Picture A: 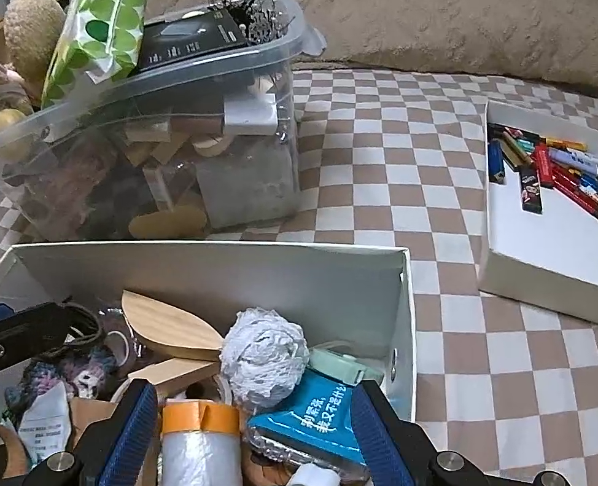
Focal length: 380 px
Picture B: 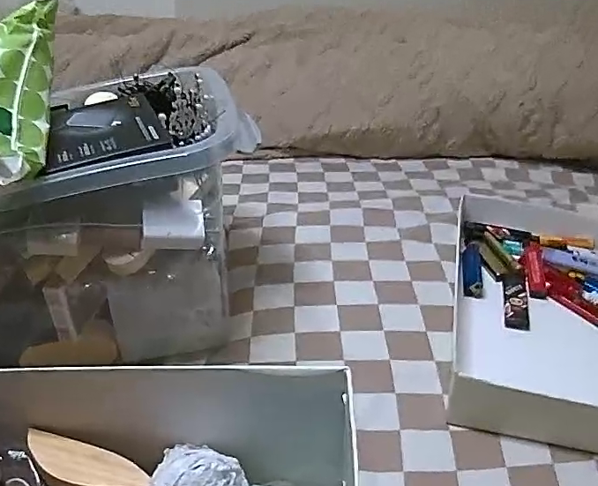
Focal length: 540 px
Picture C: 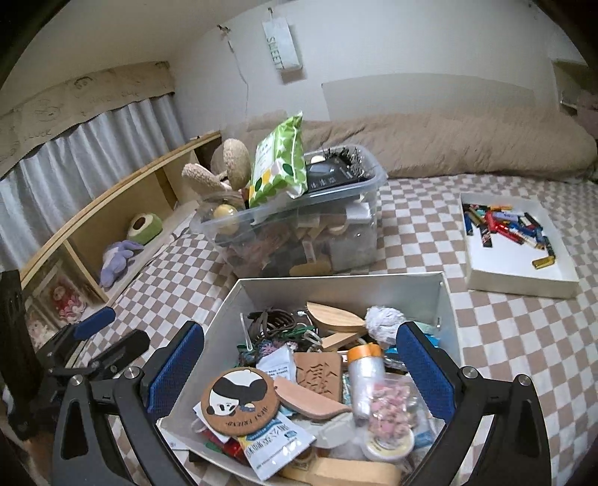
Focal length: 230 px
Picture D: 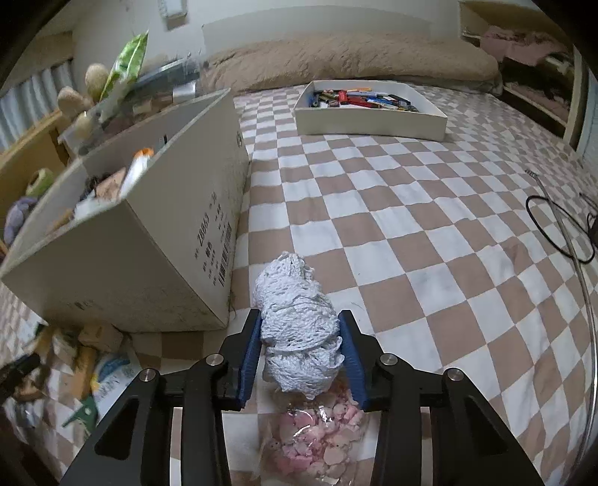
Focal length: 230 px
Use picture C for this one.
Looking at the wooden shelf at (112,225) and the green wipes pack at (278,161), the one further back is the wooden shelf.
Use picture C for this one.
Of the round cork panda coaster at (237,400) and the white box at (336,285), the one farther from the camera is the white box.
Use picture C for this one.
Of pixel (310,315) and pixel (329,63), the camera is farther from pixel (329,63).
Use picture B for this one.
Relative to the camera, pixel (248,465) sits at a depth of 29.9cm.
